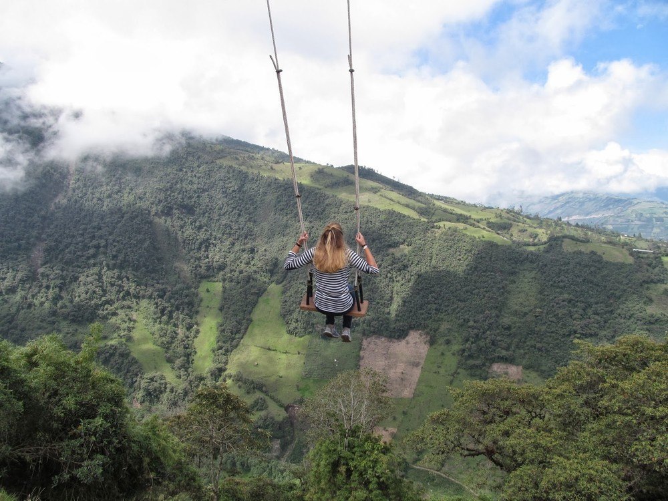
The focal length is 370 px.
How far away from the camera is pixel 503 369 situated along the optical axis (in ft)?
162

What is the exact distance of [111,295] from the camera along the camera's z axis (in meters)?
72.1

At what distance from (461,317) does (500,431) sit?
1810 inches

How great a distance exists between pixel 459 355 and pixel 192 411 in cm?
4307

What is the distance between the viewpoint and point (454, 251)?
6619 centimetres

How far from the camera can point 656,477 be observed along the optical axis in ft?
30.1

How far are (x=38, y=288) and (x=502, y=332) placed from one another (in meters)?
82.0

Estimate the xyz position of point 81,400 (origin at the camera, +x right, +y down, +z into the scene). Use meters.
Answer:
(-5.12, 3.04, 7.45)

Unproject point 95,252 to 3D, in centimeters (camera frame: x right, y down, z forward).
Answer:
(-5153, 51, 7956)

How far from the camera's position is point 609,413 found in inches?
447

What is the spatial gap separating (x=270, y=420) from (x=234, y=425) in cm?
3092

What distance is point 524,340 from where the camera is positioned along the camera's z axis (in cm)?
5138

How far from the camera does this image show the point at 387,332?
5769cm

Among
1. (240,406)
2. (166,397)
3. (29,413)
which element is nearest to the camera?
(29,413)

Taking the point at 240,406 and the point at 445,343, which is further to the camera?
the point at 445,343

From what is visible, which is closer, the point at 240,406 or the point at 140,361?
the point at 240,406

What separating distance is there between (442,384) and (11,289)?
77.5 m

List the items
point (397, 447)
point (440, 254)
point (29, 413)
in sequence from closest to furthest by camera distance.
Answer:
1. point (29, 413)
2. point (397, 447)
3. point (440, 254)

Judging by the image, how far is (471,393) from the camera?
15109 mm

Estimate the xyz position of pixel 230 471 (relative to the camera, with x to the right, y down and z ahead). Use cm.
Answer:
(-638, 1360, 2258)

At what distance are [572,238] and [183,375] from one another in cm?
7066

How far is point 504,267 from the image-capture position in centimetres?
6156

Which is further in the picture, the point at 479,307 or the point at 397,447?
the point at 479,307
